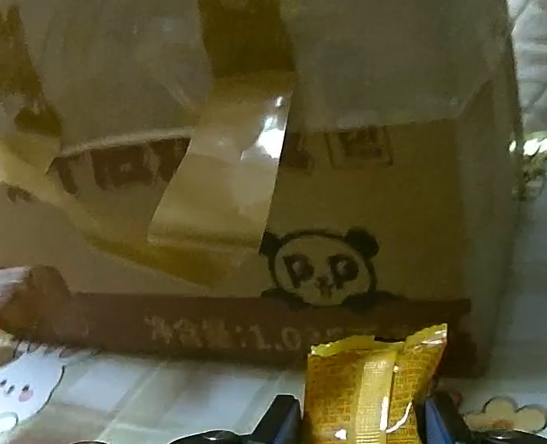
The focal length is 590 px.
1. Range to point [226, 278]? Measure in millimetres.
239 millimetres
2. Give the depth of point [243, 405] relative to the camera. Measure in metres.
0.236 metres
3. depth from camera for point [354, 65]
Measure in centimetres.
17.6 centimetres
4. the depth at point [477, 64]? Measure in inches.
7.7 inches
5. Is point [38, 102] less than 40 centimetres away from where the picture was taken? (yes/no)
yes
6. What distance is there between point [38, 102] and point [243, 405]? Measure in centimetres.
15.0 centimetres
